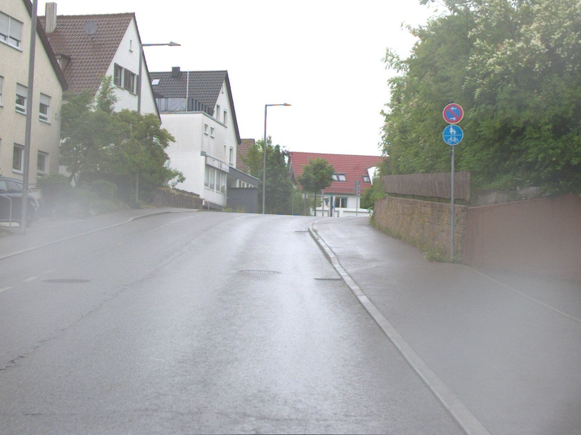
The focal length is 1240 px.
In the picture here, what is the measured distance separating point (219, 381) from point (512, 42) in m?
16.8

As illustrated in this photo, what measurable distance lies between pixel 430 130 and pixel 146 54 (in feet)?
130

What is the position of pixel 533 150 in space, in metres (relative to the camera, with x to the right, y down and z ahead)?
(5.00, -1.37, 25.66)

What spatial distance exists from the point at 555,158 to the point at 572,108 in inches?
41.0

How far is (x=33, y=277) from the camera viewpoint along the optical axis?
19.9m

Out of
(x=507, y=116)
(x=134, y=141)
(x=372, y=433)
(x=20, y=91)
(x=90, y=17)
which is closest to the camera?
(x=372, y=433)

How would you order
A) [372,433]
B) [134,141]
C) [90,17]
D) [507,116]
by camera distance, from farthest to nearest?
[90,17], [134,141], [507,116], [372,433]

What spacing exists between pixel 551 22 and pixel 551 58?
119 centimetres

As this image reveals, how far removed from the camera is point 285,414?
8566 millimetres

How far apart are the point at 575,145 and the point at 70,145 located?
37.5 meters

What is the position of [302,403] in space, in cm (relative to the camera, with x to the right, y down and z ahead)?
(9, 133, 895)

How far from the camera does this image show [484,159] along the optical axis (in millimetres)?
27618

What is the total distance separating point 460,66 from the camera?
90.4ft

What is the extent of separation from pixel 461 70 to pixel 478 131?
1.59 m

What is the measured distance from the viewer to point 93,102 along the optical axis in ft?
191

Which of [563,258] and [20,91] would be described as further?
[20,91]

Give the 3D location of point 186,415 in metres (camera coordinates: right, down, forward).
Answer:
(-0.71, 1.35, 8.49)

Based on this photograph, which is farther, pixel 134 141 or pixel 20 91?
pixel 134 141

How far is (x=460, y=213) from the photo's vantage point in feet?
89.0

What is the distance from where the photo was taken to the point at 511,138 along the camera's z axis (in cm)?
2622

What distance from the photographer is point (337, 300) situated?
57.5ft

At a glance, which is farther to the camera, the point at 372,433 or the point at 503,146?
the point at 503,146

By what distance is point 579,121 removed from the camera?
82.7 feet
